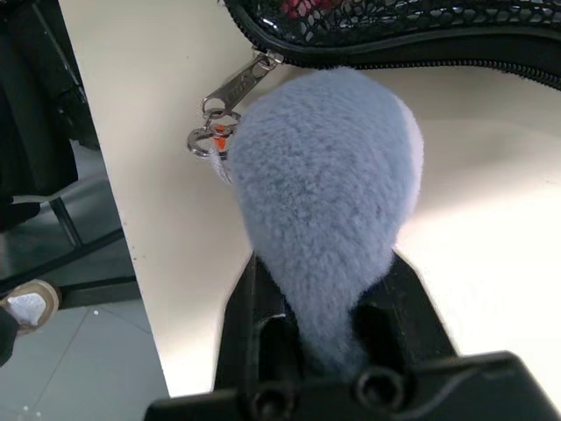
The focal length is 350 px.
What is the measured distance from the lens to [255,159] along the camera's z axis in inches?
2.63

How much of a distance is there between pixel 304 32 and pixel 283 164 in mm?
73

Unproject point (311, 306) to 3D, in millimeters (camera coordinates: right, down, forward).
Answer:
(6, 17, 62)

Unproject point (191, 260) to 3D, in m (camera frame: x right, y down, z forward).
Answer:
(-0.037, 0.022, 0.153)

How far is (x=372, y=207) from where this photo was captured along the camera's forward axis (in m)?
0.06

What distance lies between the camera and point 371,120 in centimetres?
6.5

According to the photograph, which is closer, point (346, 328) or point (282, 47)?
point (346, 328)

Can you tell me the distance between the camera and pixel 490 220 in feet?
0.48

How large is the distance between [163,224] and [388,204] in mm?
112

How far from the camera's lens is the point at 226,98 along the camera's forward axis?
130mm

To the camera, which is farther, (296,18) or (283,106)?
(296,18)

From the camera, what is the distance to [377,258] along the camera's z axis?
0.06 meters

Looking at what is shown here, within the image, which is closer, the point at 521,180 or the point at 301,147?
the point at 301,147

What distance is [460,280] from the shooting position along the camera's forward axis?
0.495ft

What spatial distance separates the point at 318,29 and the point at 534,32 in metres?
0.07

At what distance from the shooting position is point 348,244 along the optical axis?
0.06 meters

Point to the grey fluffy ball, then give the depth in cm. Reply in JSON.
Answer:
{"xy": [324, 174], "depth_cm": 6.1}
